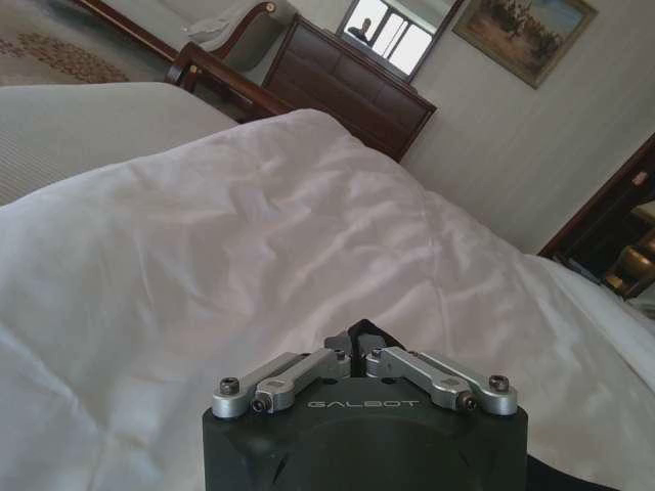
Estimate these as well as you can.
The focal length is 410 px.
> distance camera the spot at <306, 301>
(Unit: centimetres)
47.0
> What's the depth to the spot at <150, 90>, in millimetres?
1268
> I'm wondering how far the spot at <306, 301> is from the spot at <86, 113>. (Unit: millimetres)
797
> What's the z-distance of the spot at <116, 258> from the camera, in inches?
12.0
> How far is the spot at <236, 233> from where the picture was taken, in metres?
0.476
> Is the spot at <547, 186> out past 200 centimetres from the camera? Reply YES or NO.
YES.
